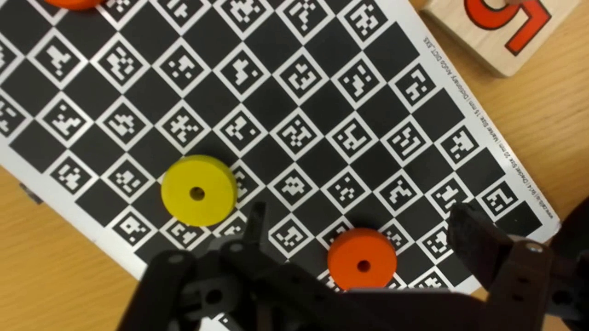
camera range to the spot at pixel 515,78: 17.1 cm.
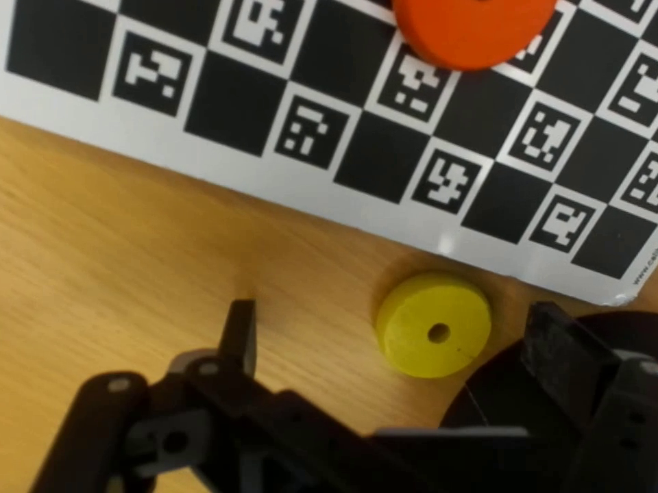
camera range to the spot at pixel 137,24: 10.8 cm.
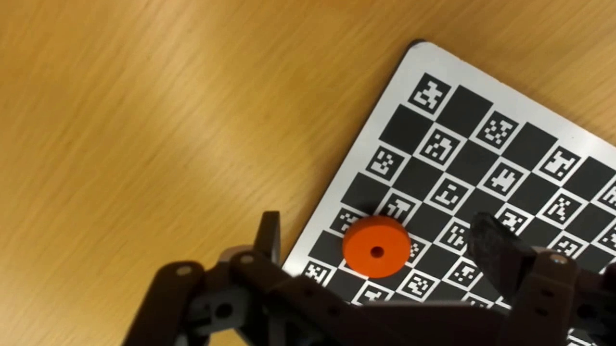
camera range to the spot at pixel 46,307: 26.0 cm.
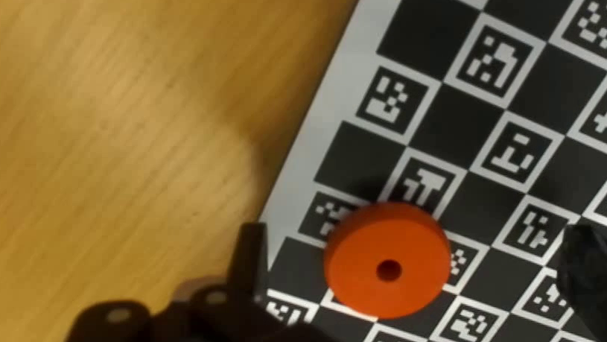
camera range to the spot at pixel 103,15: 14.4 cm.
